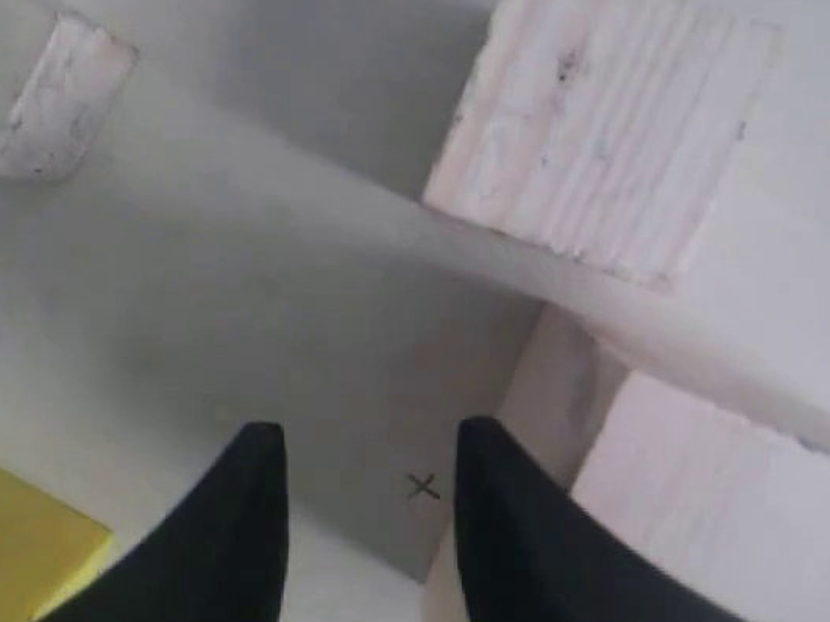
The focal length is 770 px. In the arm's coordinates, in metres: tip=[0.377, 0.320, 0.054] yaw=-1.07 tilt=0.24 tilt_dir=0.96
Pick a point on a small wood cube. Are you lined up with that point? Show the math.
Small wood cube: at (612, 88)
Spot straight below the gripper: (397, 353)
Offset right in the image ≈ 0.038 m
Offset up in the image ≈ 0.063 m
Image right, in the arm's axes = (cos(yaw), sin(yaw)) = (cos(-1.07), sin(-1.07)) = (0.480, -0.877)
Image up, in the arm's axes = (-sin(yaw), cos(yaw)) = (0.877, 0.480)
Move = offset right * image right + offset up * image up = 0.038 * (0.480, -0.877) + 0.063 * (0.877, 0.480) = (0.073, -0.003) m
Target = tip + move = (0.377, 0.320) + (0.073, -0.003) = (0.450, 0.317) m
Length of the move = sqrt(0.073^2 + (-0.003)^2) = 0.073 m
Lined up (within 0.02 m)? 0.073 >= 0.02, so no
